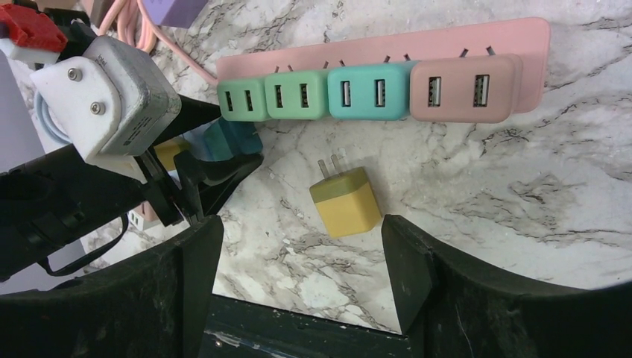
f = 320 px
[request] Do the jaws appear to the left of the teal plug @ (231,140)? Reply YES or NO.
[reply] NO
[request] To withdraw sideways from the strip, should the gripper move to the left or to the right?
[reply] Left
[request] Depth from the camera, the strip as reference: is the teal plug @ (231,140) farther or closer?
[reply] Farther
[request] Quick one: in the image, is the teal plug @ (231,140) down or up from the strip?
[reply] Down
[request] Compared with the teal plug @ (231,140), is the yellow plug @ (346,203) on the right or the left in the picture?
[reply] Right
[request] Would the gripper's fingertips be past the yellow plug @ (346,203) after a 0.02 metres push forward? Reply YES or NO.
[reply] NO
